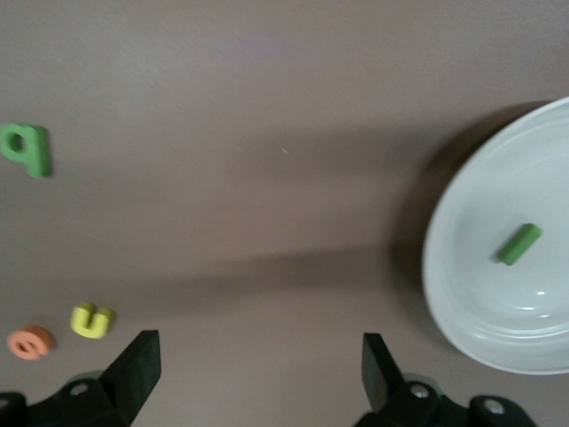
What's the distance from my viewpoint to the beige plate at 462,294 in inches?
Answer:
Roughly 9.7 inches
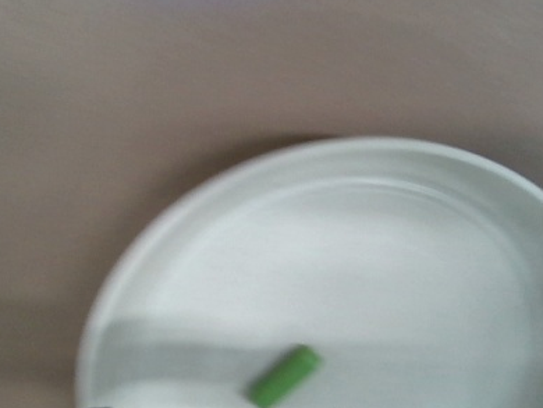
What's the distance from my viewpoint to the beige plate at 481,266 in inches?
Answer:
Roughly 7.9 inches
